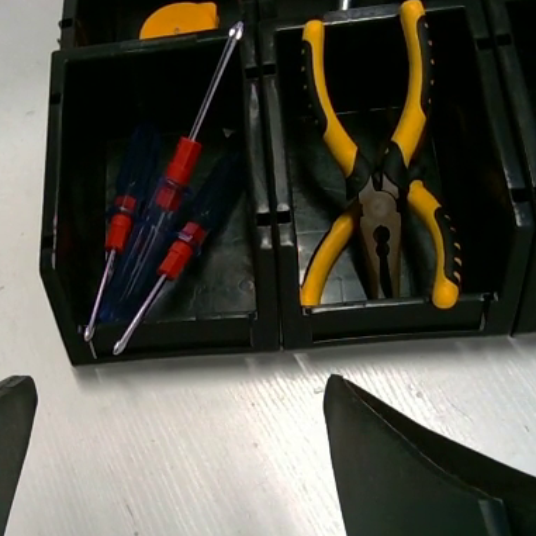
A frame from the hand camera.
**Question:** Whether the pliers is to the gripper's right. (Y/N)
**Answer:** Y

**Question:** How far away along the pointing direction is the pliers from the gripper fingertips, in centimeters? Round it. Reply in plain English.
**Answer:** It's 17 cm.

